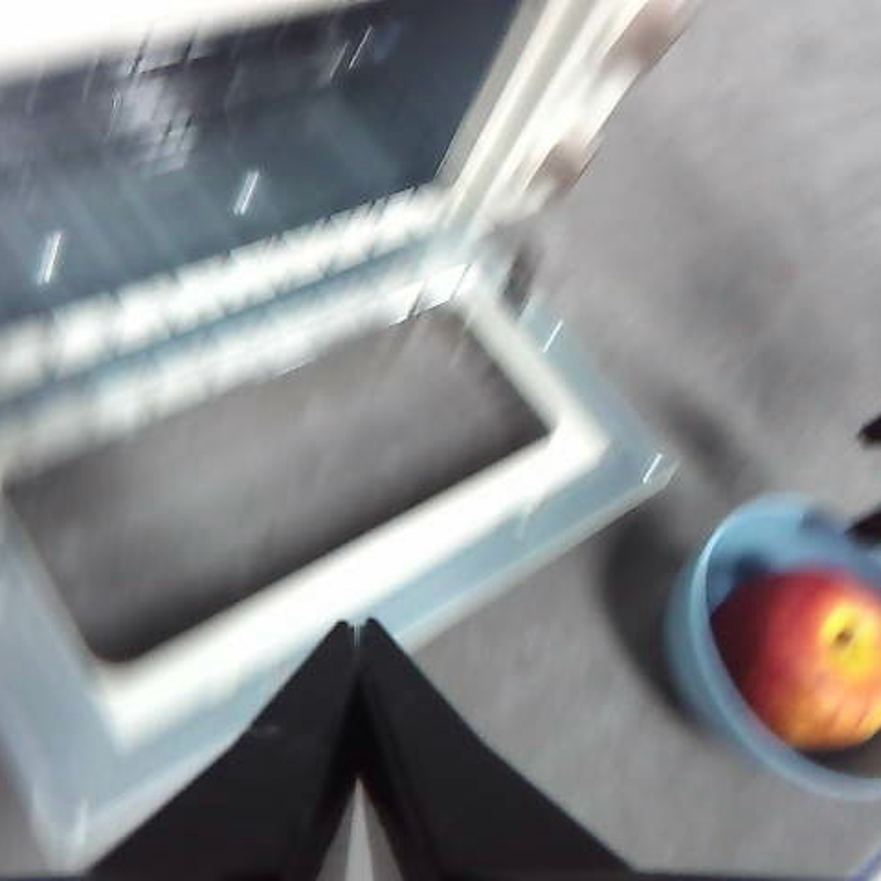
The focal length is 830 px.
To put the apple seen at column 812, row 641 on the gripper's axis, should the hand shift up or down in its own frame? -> Shift down.
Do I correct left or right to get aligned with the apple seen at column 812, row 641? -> Right!
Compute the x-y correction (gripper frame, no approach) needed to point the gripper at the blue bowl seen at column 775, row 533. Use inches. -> It's 7.5 inches right and 4.0 inches down.
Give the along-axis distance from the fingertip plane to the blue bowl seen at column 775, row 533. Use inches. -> 9.4 inches ahead.
